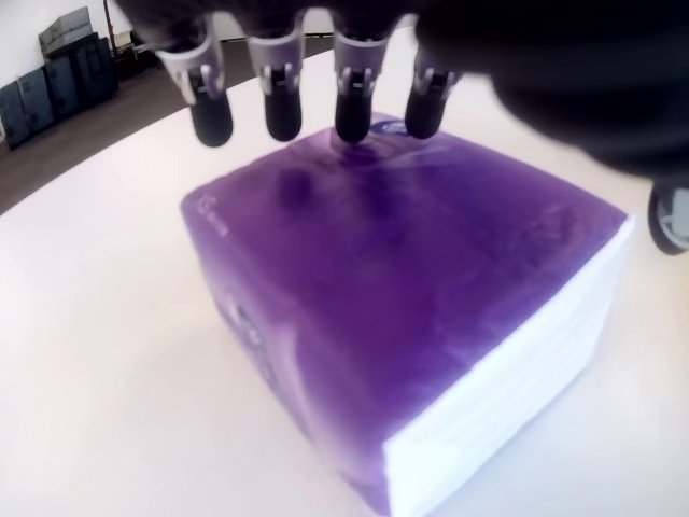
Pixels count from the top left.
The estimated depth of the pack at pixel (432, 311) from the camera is 9.4 cm.
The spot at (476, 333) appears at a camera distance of 8.8 cm.
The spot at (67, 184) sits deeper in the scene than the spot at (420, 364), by 29.6 cm.
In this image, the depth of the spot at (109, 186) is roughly 35.3 cm.
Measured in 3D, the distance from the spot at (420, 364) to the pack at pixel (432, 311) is 1.4 cm.
